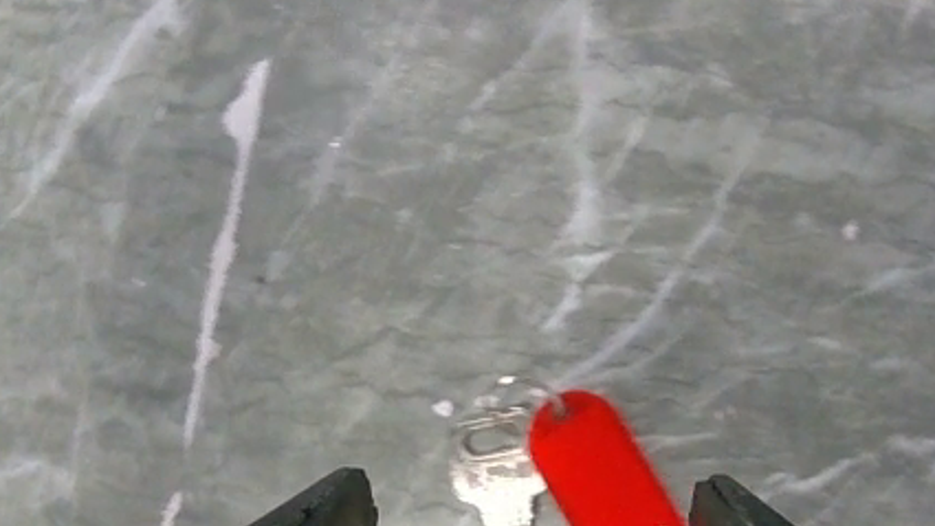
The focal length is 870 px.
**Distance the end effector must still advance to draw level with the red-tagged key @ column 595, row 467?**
0.9 in.

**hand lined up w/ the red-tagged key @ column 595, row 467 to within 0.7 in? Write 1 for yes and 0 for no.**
0

